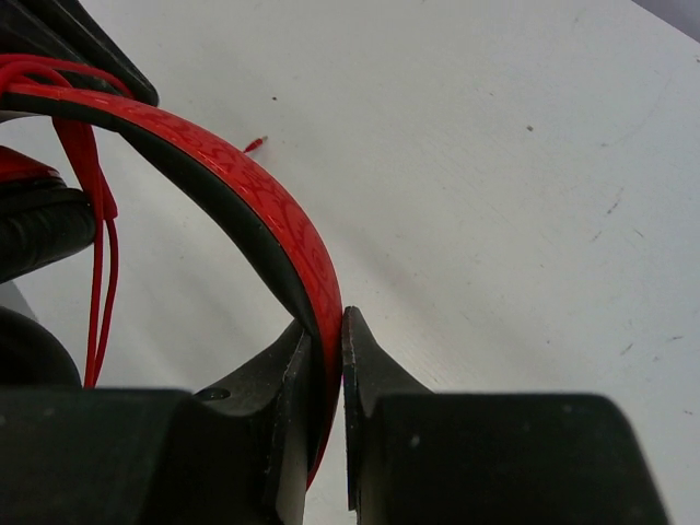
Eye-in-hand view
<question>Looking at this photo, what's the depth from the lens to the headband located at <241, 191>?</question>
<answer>107 mm.</answer>
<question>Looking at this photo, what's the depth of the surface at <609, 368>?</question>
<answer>354 mm.</answer>
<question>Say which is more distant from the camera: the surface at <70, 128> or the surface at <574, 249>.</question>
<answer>The surface at <574, 249>.</answer>
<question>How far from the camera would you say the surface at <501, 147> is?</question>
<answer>429 mm.</answer>
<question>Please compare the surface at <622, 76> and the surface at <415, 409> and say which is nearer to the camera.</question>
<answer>The surface at <415, 409>.</answer>
